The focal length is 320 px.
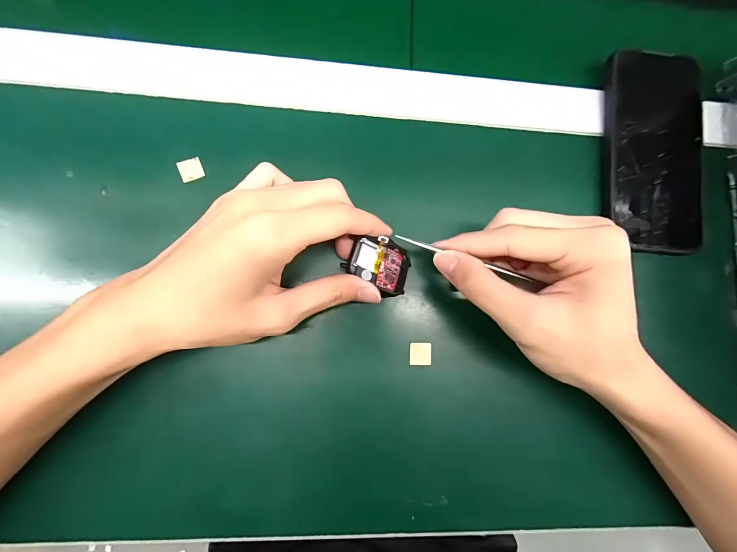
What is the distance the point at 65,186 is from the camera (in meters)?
0.777

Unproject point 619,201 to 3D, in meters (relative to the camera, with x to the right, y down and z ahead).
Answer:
(0.277, -0.083, 0.355)

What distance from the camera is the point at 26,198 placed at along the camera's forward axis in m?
0.718

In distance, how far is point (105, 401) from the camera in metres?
0.197

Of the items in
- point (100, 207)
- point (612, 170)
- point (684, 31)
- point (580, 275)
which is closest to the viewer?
point (580, 275)

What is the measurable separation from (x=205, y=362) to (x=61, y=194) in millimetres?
864

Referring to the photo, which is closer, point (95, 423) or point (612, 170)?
point (95, 423)

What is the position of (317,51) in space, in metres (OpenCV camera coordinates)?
(-0.229, -1.002, 1.434)

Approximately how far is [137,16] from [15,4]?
535 millimetres

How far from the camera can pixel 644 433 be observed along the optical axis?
198mm

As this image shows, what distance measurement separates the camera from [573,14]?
0.633 metres

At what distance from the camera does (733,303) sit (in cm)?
26.2

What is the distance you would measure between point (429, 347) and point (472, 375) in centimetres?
7.2

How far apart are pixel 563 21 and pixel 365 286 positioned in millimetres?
790

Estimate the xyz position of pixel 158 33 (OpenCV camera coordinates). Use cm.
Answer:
(-70.7, -81.6, 108.3)

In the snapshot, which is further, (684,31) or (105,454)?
(684,31)

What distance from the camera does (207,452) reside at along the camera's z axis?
21.9cm

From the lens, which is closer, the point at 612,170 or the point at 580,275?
the point at 580,275

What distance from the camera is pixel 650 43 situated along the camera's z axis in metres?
0.515

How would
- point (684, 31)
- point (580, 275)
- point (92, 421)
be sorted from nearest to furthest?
point (580, 275)
point (92, 421)
point (684, 31)

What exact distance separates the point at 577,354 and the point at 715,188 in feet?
0.799

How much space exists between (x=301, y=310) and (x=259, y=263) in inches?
1.61

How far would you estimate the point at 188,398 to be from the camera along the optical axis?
21.7cm
